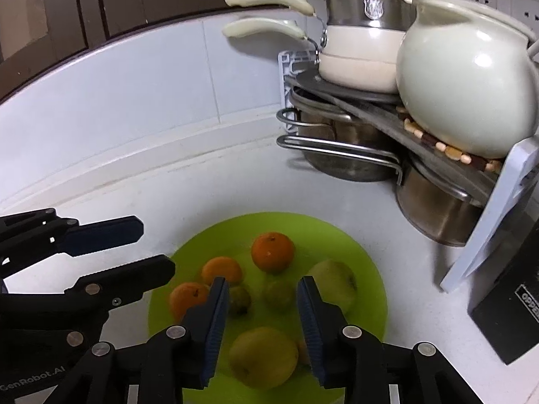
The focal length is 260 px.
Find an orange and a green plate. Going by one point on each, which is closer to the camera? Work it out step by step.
Orange: pixel (272, 252), depth ≈ 23.8 cm
Green plate: pixel (318, 240), depth ≈ 27.0 cm
Compare the depths: 23.8 < 27.0
Closer to the camera: orange
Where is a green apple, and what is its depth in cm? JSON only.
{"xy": [334, 278], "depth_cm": 19.5}
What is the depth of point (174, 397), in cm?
5.0
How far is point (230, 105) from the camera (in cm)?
44.0
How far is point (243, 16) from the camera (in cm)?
33.9
